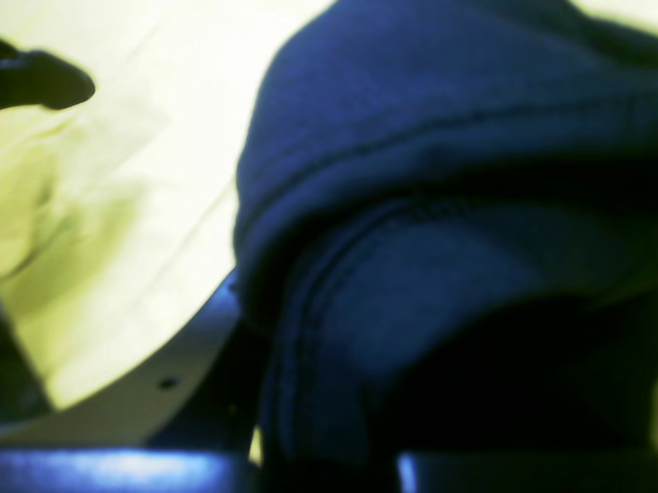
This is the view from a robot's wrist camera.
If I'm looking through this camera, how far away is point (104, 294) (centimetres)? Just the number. 29.5
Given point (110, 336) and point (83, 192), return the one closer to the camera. point (110, 336)
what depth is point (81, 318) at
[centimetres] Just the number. 29.4
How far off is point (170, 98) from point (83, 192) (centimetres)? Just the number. 11.8
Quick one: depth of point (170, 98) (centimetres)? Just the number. 34.3
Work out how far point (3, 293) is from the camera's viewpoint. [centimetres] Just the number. 32.8
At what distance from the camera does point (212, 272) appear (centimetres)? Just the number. 27.8
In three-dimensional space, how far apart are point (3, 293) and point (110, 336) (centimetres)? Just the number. 13.7
